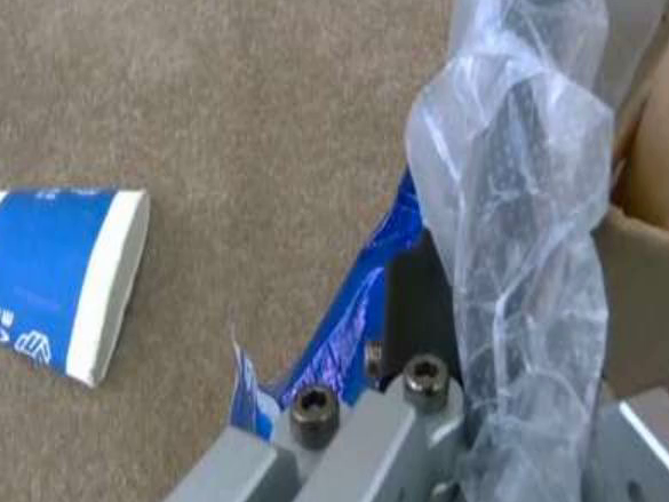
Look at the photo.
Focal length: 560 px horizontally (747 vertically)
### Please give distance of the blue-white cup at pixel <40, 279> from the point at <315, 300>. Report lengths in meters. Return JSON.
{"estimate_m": 0.189}

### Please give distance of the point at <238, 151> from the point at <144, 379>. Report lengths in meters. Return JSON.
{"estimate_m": 0.154}

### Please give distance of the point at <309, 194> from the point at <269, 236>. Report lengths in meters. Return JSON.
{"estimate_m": 0.042}

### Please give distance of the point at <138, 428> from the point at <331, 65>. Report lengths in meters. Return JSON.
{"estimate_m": 0.274}

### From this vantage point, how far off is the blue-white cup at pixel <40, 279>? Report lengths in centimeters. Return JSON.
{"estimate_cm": 41.4}

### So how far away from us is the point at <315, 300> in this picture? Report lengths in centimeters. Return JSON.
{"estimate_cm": 43.8}

